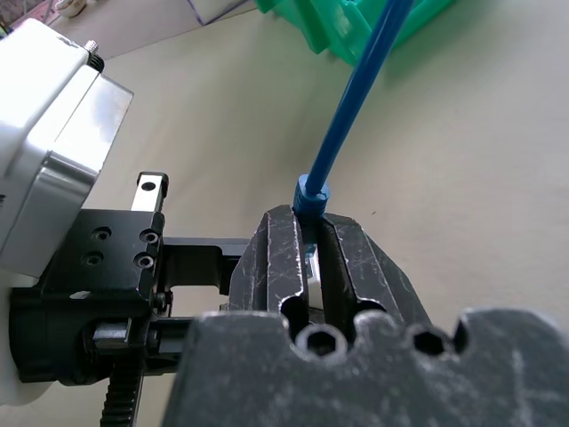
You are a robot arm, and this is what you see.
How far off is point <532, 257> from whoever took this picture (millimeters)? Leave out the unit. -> 119
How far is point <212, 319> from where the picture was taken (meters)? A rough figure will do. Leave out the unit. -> 0.05
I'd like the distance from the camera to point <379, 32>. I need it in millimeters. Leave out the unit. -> 67
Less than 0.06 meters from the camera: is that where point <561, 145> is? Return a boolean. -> False
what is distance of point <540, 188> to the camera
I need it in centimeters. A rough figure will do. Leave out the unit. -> 13
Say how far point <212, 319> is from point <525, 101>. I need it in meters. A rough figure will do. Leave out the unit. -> 0.16
